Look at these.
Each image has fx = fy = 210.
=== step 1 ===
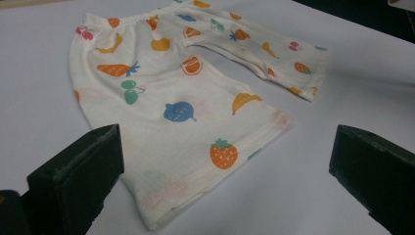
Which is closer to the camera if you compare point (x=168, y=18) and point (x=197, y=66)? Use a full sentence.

From the camera's viewpoint, the closer of point (x=168, y=18) and point (x=197, y=66) is point (x=197, y=66).

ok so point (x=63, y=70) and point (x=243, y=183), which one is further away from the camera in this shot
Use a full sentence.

Of point (x=63, y=70) and point (x=243, y=183), the one with the larger depth is point (x=63, y=70).

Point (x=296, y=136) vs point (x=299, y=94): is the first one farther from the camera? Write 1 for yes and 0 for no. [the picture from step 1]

0

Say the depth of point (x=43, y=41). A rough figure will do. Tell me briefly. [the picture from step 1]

The image puts point (x=43, y=41) at a depth of 10 in.

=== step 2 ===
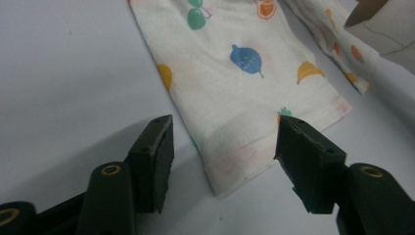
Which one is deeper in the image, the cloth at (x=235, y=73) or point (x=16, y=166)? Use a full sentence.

Ranking point (x=16, y=166) and the cloth at (x=235, y=73) by depth, the farther comes out as the cloth at (x=235, y=73).

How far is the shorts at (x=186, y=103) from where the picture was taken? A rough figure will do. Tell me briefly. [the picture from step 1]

The depth at the shorts at (x=186, y=103) is 8 in.

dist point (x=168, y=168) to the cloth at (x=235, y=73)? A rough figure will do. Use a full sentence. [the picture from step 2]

In the real scene, point (x=168, y=168) and the cloth at (x=235, y=73) are separated by 4 in, point to point.

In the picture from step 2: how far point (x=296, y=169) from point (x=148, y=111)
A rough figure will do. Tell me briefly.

The Euclidean distance from point (x=296, y=169) to point (x=148, y=111) measures 3 in.

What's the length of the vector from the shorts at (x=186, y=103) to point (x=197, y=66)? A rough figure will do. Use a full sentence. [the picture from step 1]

The real-world distance between the shorts at (x=186, y=103) and point (x=197, y=66) is approximately 2 in.

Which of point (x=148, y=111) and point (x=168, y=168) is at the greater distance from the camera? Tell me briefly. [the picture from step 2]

For point (x=148, y=111) versus point (x=168, y=168), the deeper object is point (x=148, y=111).

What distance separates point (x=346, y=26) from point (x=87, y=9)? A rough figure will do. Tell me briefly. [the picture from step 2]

distance from point (x=346, y=26) to point (x=87, y=9) is roughly 9 in

